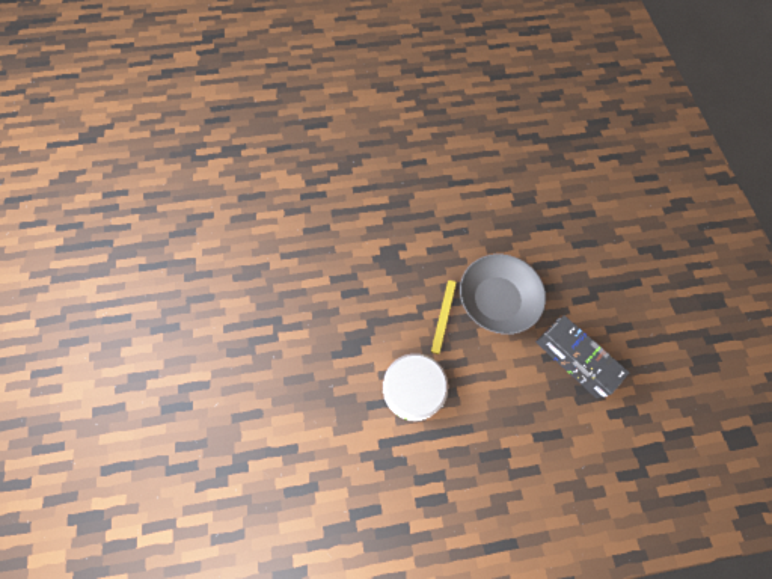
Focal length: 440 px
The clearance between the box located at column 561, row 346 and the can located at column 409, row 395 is 14.6 cm.
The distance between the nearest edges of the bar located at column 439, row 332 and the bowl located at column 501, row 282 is 1.7 cm.
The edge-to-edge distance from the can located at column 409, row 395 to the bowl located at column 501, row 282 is 7.9 cm.
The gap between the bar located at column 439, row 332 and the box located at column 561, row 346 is 13.1 cm.
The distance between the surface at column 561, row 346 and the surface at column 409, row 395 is 21.5 cm.
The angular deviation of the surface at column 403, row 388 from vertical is 90°.
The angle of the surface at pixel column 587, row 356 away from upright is 89°.
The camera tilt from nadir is 21°.
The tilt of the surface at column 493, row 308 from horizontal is 0°.
